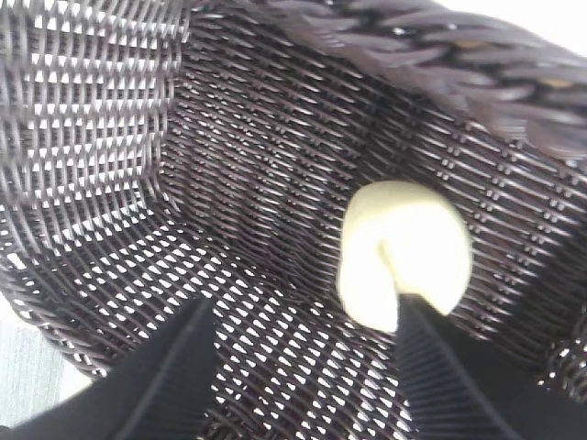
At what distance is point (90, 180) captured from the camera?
250mm

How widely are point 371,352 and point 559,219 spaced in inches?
4.30

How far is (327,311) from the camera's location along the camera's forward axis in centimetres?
24.8

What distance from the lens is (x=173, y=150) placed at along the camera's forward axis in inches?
10.38

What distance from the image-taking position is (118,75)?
230 millimetres

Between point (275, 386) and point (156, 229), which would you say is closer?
point (275, 386)

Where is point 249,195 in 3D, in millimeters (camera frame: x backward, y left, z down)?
(-250, 25, -7)

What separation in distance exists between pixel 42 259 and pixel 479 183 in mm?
213

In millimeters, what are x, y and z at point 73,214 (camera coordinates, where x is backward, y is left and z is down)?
(-251, 118, 2)

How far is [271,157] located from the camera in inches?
9.41

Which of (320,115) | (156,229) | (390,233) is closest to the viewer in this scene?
(390,233)

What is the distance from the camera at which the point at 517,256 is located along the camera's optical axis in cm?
20.6

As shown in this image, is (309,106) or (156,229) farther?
(156,229)

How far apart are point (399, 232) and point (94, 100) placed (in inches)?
6.17

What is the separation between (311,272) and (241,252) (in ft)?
0.14

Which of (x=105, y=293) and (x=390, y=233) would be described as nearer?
(x=390, y=233)

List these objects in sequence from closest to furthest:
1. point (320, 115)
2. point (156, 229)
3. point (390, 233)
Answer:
point (390, 233)
point (320, 115)
point (156, 229)

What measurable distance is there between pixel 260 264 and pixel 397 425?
0.10 m

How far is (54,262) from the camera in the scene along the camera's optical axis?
0.24m

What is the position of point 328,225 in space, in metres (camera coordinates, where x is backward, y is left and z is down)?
(-0.236, -0.016, 0.008)

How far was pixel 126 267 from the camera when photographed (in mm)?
251

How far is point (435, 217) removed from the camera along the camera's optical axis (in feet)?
0.61

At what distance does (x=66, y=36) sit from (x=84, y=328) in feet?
0.43
